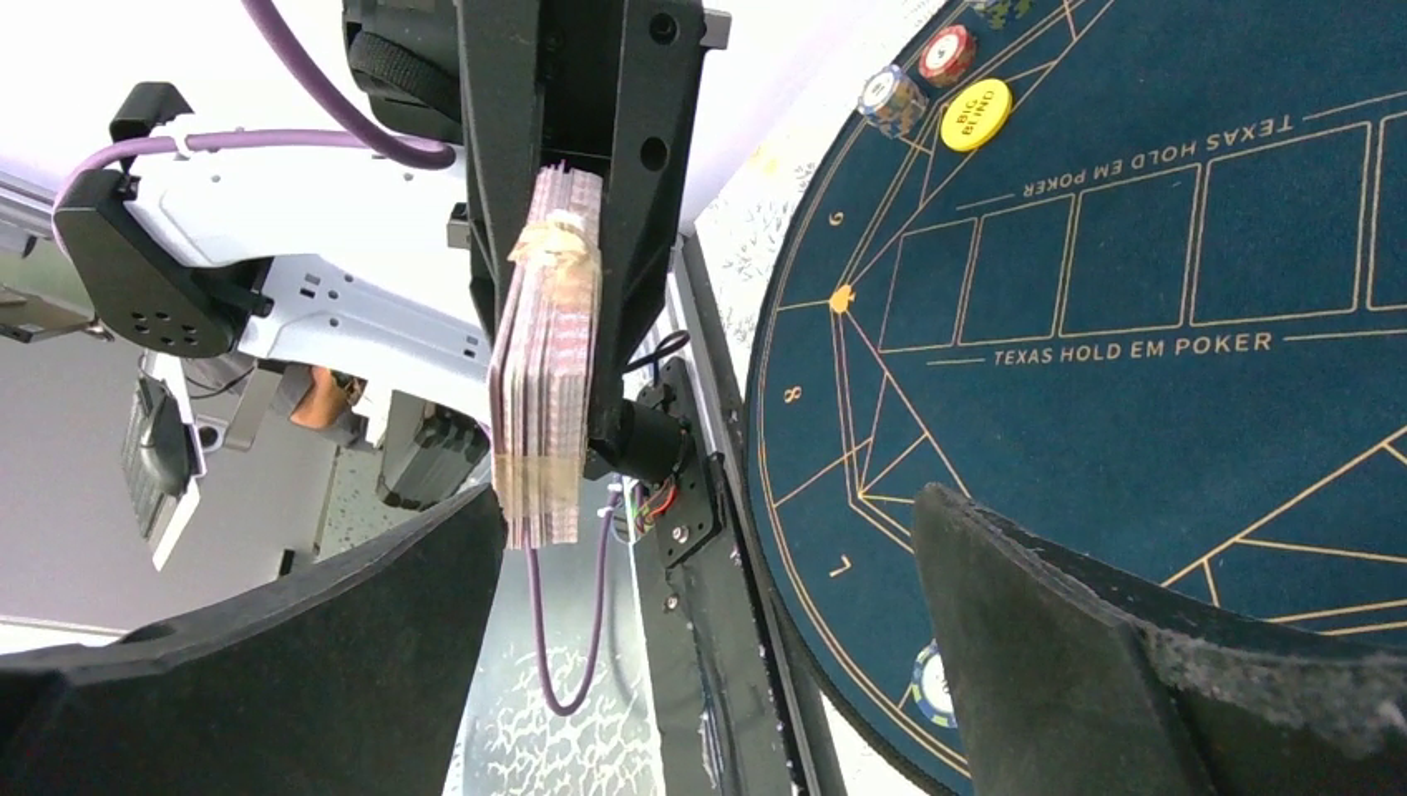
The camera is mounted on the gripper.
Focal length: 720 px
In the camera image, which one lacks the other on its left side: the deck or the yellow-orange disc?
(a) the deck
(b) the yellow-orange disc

(a) the deck

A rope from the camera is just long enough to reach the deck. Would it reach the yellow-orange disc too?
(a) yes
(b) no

(b) no

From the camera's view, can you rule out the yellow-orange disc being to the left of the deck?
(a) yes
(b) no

(a) yes

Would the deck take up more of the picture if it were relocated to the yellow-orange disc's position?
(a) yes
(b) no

(b) no

